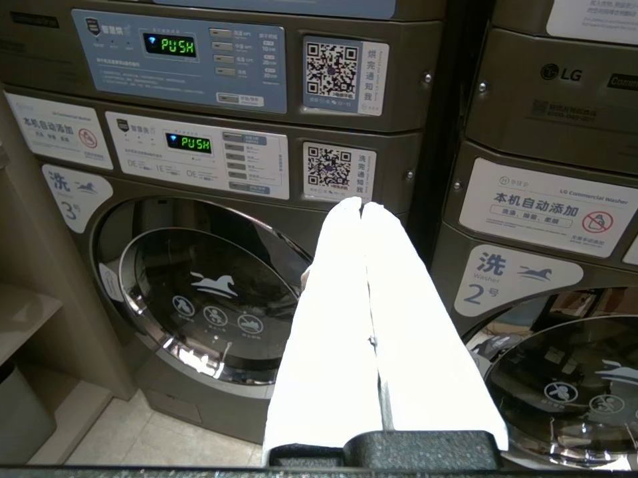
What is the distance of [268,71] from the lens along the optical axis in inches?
21.15

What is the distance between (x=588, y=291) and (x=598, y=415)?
0.32m

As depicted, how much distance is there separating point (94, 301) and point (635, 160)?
1081mm

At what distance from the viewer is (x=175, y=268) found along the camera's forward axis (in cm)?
84.6

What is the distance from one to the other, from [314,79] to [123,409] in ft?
4.01

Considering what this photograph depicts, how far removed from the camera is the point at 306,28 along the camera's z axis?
1.633 feet

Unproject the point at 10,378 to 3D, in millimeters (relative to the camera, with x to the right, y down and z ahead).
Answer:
(-768, 348, 1068)

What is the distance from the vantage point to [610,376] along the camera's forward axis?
71.2cm

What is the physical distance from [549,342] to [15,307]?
1.17 meters

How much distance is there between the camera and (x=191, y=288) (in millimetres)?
871

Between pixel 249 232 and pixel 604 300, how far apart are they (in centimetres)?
54.3

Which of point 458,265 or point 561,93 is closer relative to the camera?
point 561,93

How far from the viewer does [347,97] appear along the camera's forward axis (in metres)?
0.54

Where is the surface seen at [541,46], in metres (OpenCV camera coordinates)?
(0.228, -0.198, 0.443)

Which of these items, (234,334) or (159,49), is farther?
(234,334)

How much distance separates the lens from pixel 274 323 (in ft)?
2.83

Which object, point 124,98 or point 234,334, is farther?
point 234,334

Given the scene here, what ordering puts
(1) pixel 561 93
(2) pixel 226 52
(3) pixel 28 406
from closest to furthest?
1. (1) pixel 561 93
2. (2) pixel 226 52
3. (3) pixel 28 406

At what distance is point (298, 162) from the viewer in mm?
614

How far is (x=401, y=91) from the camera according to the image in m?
0.53

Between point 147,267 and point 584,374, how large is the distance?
32.73 inches

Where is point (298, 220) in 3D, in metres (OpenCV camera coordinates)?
(-0.032, -0.029, 0.683)

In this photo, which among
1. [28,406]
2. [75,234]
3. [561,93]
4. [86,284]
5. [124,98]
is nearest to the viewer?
[561,93]
